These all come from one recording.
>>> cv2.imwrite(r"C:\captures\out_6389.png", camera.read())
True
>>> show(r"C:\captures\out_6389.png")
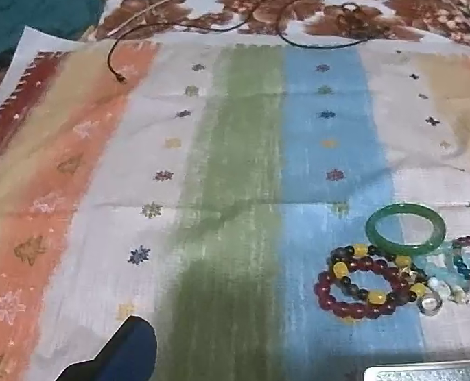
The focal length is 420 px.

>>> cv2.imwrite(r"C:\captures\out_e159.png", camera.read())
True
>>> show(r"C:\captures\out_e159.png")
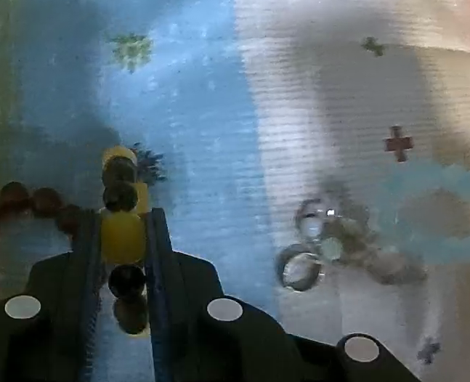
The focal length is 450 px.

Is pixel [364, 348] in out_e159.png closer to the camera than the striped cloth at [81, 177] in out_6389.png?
Yes.
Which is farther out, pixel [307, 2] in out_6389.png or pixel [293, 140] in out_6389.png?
pixel [307, 2] in out_6389.png
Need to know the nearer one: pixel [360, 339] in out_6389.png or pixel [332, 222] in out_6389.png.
pixel [360, 339] in out_6389.png
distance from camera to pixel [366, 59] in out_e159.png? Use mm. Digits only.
246
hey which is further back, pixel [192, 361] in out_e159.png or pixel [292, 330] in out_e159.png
pixel [292, 330] in out_e159.png
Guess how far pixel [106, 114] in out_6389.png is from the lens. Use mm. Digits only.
577
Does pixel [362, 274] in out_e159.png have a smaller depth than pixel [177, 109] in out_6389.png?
Yes.
